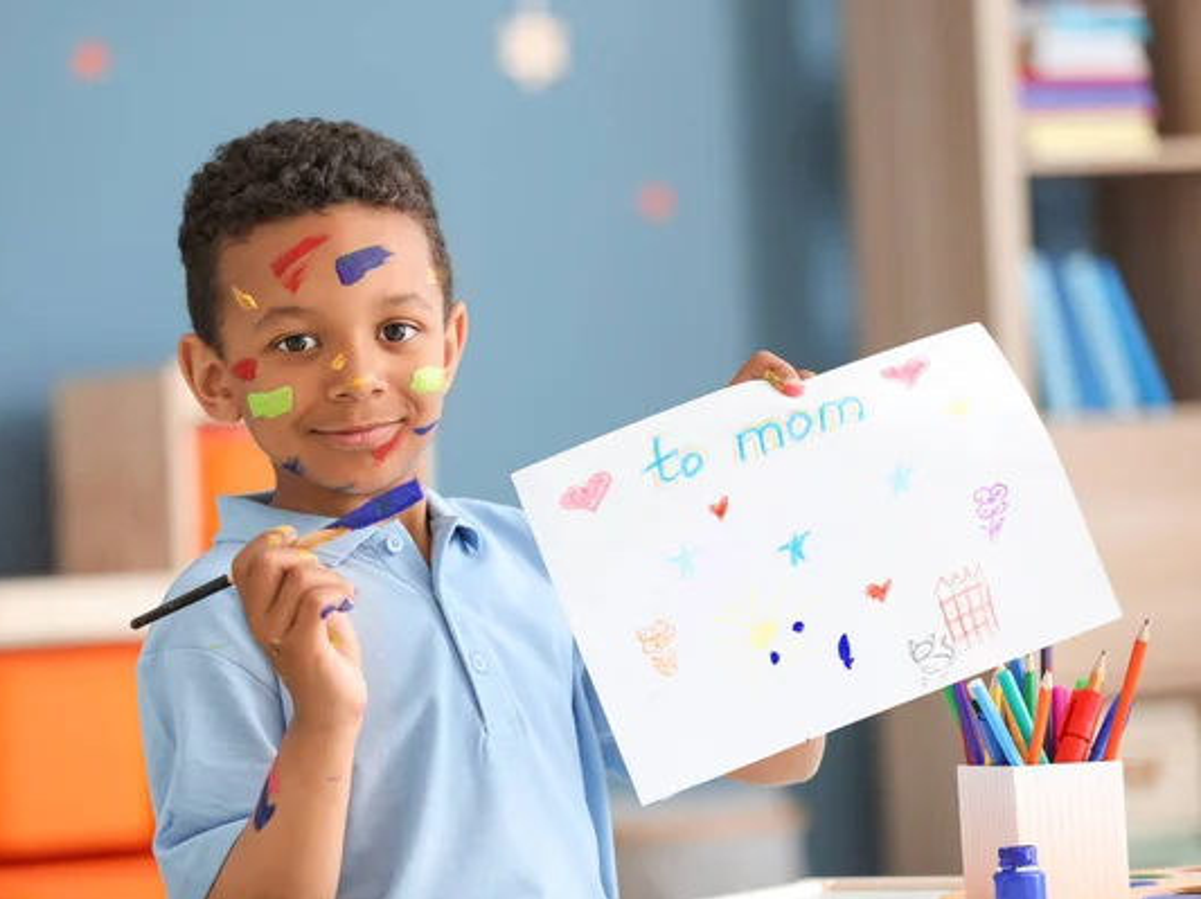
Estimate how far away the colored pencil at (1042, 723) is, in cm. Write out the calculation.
Opposite edges: (1045, 674), (1036, 765)
Real size across the line of sight ≈ 5.8 cm
Apparent size = √((1045 − 1036)² + (765 − 674)²) = 91 px
Focal length ≈ 3420 px
Depth = focal length × real size ÷ apparent size = 3420 × 5.8 ÷ 91 = 218.0 cm
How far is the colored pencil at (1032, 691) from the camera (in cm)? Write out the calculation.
Opposite edges: (1038, 652), (1034, 724)
Real size across the line of sight ≈ 4.6 cm
Apparent size = √((1038 − 1034)² + (724 − 652)²) = 72 px
Depth = focal length × real size ÷ apparent size = 3420 × 4.6 ÷ 72 = 218.5 cm
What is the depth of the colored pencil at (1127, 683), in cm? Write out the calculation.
Opposite edges: (1146, 620), (1109, 761)
Real size across the line of sight ≈ 9.2 cm
Apparent size = √((1146 − 1109)² + (761 − 620)²) = 146 px
Depth = focal length × real size ÷ apparent size = 3420 × 9.2 ÷ 146 = 215.5 cm
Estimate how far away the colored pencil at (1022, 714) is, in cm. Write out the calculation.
Opposite edges: (997, 669), (1038, 763)
Real size across the line of sight ≈ 6.5 cm
Apparent size = √((1038 − 997)² + (763 − 669)²) = 103 px
Depth = focal length × real size ÷ apparent size = 3420 × 6.5 ÷ 103 = 215.8 cm
